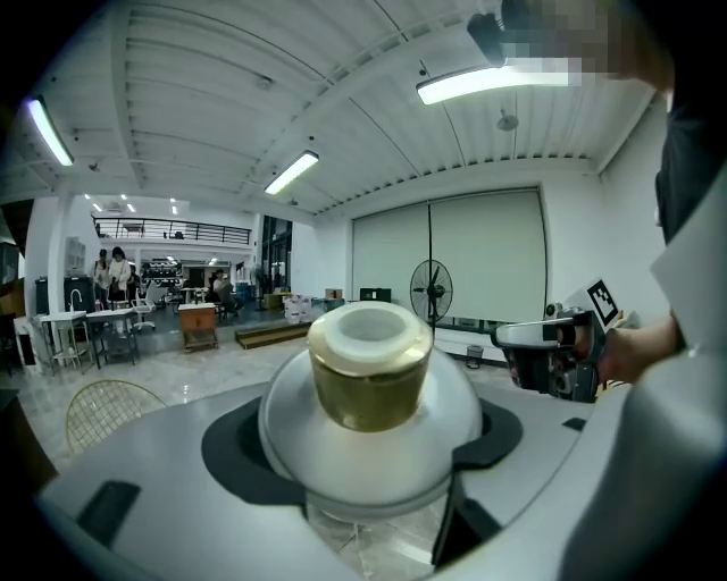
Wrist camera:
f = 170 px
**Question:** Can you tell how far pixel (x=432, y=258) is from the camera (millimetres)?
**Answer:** Looks like 2828 millimetres.

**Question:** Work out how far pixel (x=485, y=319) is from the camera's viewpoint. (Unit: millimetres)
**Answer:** Somewhere near 2334 millimetres.

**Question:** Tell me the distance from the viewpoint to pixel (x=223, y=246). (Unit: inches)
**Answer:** Approximately 208.3 inches.

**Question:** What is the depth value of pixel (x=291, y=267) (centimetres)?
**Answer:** It's about 526.7 centimetres away.

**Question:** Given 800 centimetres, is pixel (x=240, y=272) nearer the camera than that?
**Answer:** yep

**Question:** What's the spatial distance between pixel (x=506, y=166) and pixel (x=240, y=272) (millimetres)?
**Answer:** Close to 8091 millimetres.

